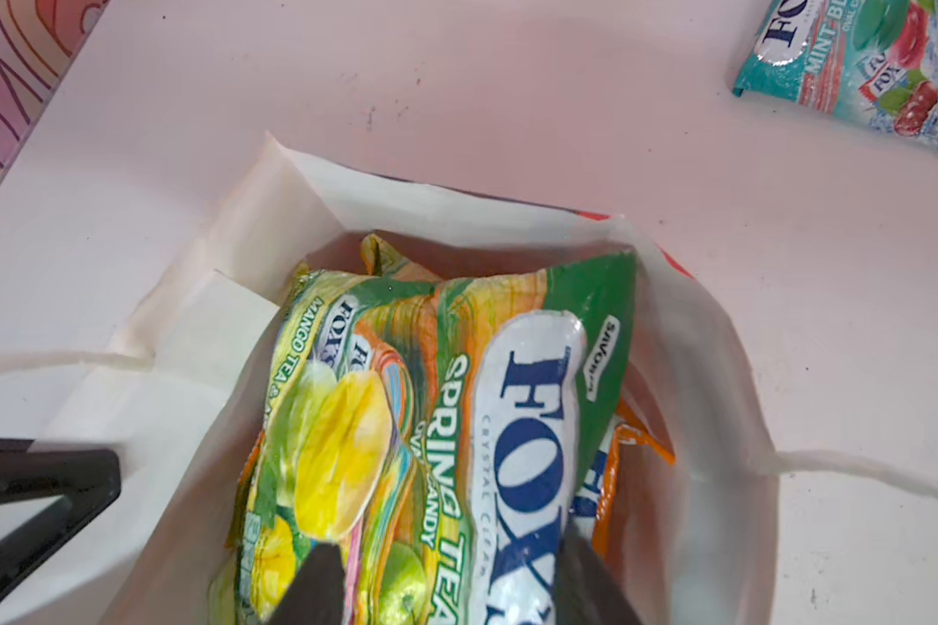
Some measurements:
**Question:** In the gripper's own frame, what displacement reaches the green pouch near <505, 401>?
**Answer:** Right by 2.0 cm, then down by 2.4 cm, then forward by 6.4 cm.

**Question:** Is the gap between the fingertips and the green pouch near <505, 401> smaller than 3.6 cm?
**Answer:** No.

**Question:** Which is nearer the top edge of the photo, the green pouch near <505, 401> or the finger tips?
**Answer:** The green pouch near <505, 401>.

